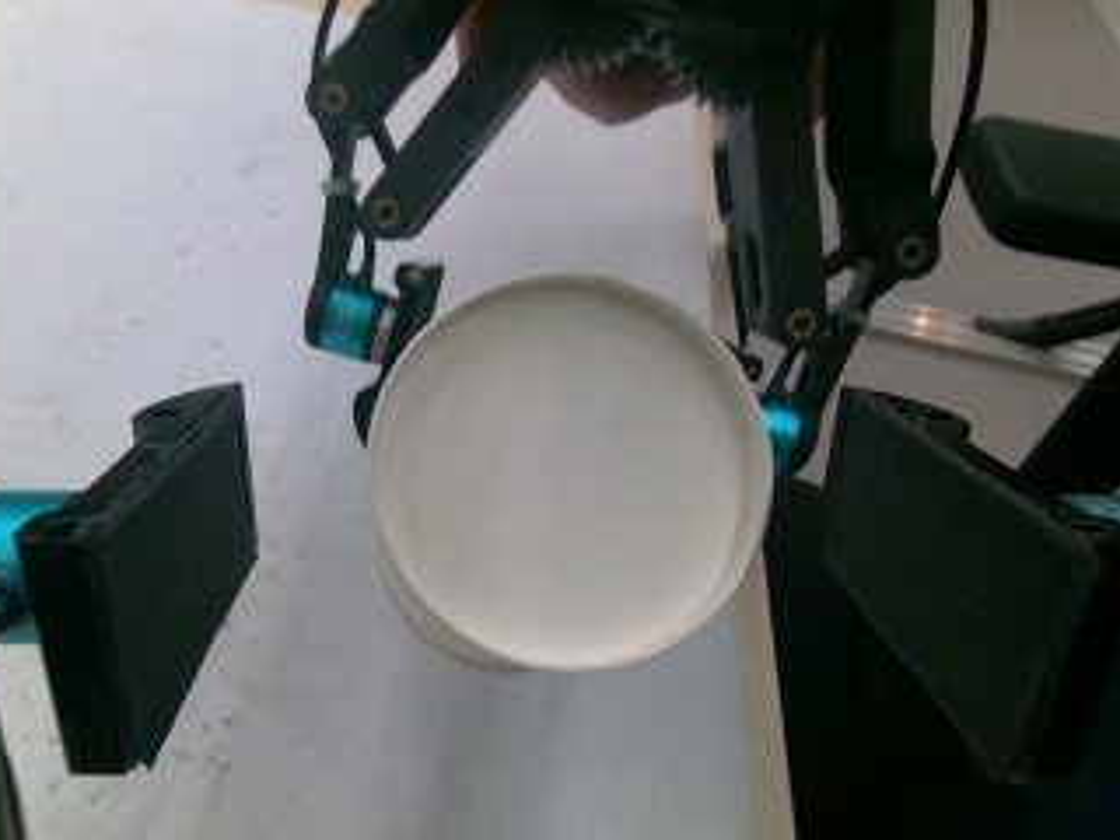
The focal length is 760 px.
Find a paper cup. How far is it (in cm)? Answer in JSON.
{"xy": [568, 442], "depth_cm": 10.6}
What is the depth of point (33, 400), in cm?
26.3
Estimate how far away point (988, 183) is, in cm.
33.0
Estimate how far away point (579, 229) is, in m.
0.346
